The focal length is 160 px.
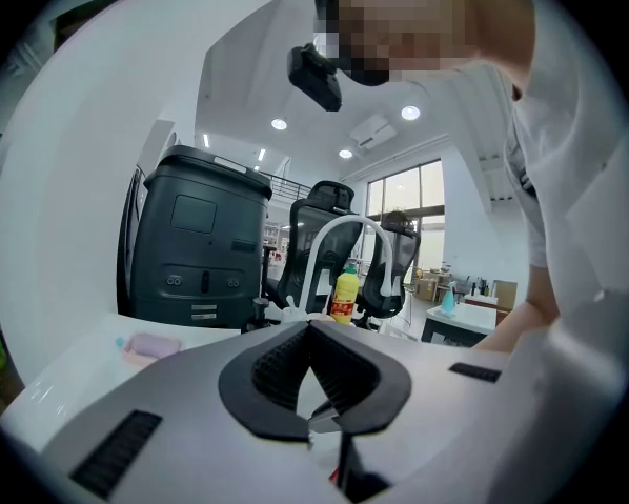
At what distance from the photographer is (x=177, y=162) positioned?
1.335 ft

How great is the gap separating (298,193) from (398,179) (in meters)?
3.98

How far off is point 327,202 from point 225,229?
0.55 metres

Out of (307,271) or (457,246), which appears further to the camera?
(457,246)

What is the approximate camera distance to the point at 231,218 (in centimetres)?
58.4

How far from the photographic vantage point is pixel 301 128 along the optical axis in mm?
4505

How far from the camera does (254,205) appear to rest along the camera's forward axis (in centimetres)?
65.8

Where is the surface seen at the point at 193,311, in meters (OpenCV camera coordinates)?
(-0.460, 0.231, 0.491)

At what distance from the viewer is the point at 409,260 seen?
4.056ft

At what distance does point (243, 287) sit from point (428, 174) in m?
6.08

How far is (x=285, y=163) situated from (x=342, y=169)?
2.49m

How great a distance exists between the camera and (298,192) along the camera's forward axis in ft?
20.59

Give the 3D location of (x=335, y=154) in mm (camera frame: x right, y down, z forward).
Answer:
(825, -3841, 5604)

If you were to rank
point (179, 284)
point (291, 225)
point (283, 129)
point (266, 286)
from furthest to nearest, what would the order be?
point (283, 129)
point (266, 286)
point (291, 225)
point (179, 284)

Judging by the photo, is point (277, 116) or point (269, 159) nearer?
point (277, 116)

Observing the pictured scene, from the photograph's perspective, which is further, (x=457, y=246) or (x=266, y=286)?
(x=457, y=246)

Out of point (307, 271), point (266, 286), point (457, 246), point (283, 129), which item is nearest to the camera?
point (307, 271)

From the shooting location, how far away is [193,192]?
1.538ft

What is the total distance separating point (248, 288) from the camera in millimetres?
665

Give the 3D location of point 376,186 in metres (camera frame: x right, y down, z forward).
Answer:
(2.637, -2.777, 6.248)

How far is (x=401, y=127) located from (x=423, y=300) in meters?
5.08

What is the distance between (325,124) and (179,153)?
18.007 ft

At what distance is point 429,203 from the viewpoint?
4.28 metres
